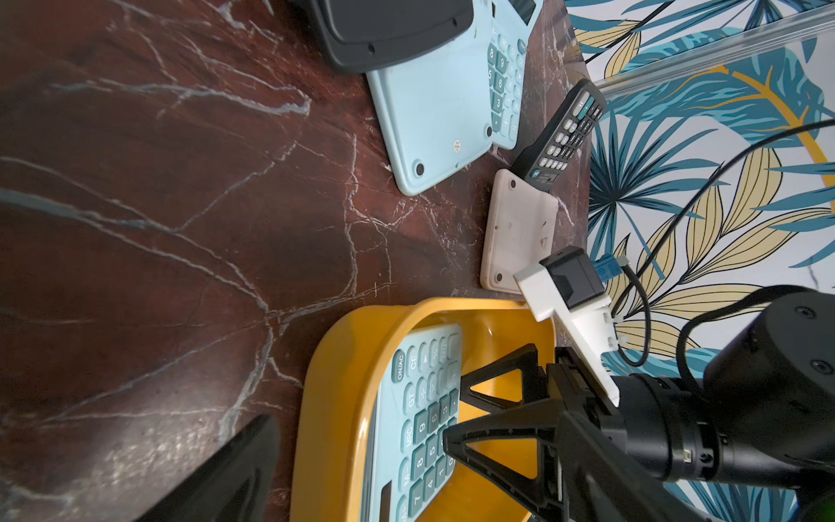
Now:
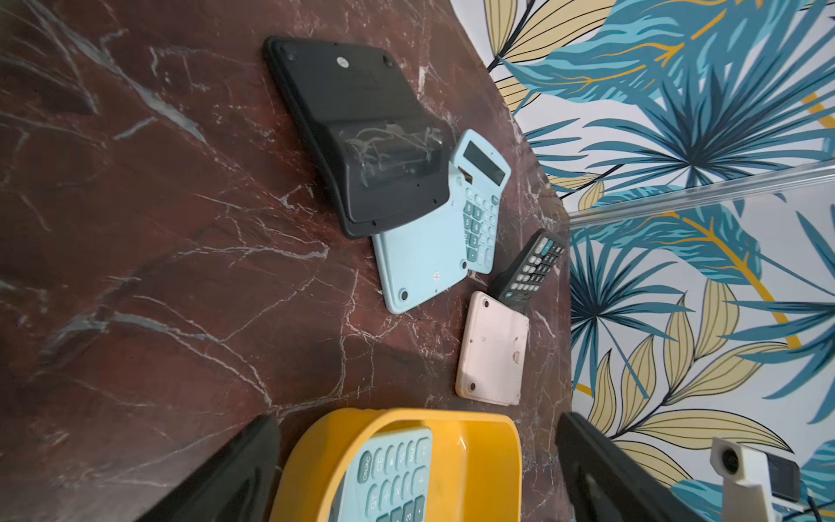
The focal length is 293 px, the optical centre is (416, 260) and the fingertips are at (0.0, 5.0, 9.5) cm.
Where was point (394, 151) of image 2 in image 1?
out of view
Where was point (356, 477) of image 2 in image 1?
[390, 377]
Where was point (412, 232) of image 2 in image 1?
[424, 78]
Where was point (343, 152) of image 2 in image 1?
out of view
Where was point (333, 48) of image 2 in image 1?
out of view
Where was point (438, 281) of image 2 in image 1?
[459, 152]
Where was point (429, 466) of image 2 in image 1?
[460, 361]
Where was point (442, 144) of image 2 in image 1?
out of view
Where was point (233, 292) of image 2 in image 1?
[175, 159]
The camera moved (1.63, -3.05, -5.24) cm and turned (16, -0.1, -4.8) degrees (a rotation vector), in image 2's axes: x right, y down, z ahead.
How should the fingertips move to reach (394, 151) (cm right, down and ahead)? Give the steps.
Match in image 1: out of view, so can't triangulate
Depth ≈ 21.4 cm
Right of the camera ≈ -1.6 cm
Down from the camera ≈ -7.5 cm
Offset = (right, down, depth) - fingertips = (-1.6, -7.5, 21.4) - (0.0, 5.0, 9.5) = (-1.6, -12.5, 11.9) cm
Between the fingers? no
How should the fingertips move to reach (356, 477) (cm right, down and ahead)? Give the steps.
Match in image 1: (390, 377)
Lens distortion: small, but non-square pixels can throw off triangulation
Depth ≈ 19.3 cm
Right of the camera ≈ -4.0 cm
Down from the camera ≈ 13.5 cm
Offset = (right, down, depth) - fingertips = (-4.0, 13.5, 19.3) - (0.0, 5.0, 9.5) = (-4.0, 8.5, 9.8) cm
Between the fingers? no
